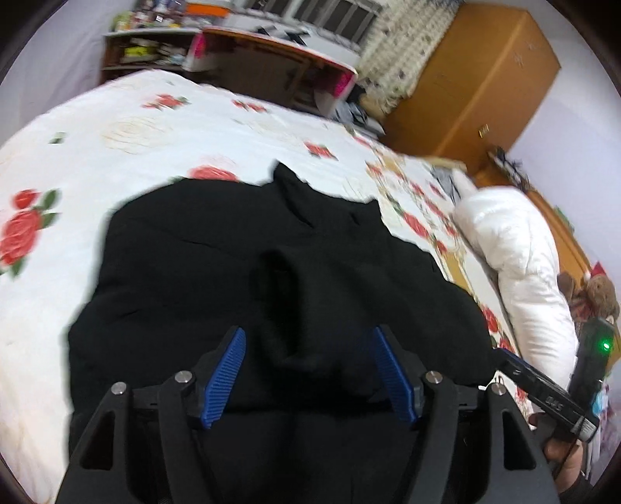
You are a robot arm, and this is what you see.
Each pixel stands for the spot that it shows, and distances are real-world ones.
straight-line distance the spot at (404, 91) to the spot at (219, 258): 74.6 in
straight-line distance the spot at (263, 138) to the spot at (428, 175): 37.4 in
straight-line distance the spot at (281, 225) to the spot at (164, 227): 5.6 in
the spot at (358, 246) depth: 13.0 in
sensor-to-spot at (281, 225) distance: 11.3 in
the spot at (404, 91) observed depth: 51.7 in
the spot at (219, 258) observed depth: 7.9 in
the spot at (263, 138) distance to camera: 21.5 in
